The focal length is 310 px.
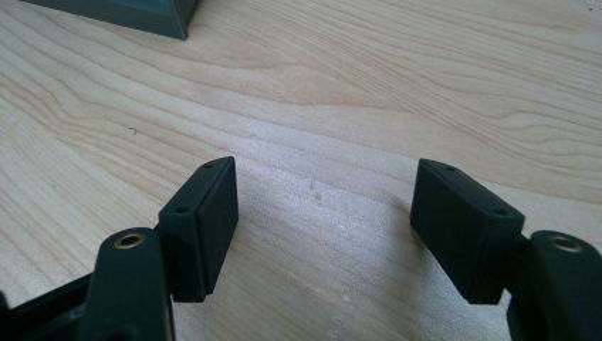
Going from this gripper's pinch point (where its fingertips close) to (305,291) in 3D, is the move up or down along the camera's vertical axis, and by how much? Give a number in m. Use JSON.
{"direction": "down", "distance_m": 0.031}

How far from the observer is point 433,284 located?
0.317 ft

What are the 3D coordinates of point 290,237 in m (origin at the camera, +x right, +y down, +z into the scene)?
(-0.003, 0.023, 0.103)

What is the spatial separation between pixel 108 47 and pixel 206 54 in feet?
0.158

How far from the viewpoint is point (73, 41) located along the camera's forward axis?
5.86 inches

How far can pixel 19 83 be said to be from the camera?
0.446ft

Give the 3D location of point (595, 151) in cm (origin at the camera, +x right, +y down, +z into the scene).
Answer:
(11.6, -0.7, 12.1)

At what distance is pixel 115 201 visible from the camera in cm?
10.9

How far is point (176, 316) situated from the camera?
92 mm

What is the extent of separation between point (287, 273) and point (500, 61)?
0.138 meters

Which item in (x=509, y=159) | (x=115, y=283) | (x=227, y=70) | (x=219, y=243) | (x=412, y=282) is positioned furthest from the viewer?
(x=227, y=70)

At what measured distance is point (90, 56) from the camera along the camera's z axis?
0.144m

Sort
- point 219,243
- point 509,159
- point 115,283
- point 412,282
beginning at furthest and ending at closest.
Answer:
point 509,159 → point 412,282 → point 219,243 → point 115,283

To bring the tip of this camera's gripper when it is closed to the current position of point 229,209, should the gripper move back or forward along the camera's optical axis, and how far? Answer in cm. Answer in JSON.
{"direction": "back", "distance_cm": 2.8}

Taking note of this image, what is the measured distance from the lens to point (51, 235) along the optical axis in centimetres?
10.3

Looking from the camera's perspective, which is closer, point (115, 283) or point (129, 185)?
point (115, 283)

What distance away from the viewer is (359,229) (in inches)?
4.14

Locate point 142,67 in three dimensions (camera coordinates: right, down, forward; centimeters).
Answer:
(-7.2, -4.7, 14.1)

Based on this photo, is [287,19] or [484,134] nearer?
[484,134]

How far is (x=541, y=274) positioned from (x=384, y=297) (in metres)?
0.048

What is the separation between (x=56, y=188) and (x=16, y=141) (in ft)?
0.101

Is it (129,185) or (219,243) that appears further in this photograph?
(129,185)

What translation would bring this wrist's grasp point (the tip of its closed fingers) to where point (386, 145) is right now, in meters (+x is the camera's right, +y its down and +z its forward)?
(0.025, -0.016, 0.009)

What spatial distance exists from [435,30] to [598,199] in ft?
0.330

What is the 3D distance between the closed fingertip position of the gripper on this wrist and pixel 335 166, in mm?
10

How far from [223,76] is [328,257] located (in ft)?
0.300

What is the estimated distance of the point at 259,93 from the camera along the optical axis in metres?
0.134
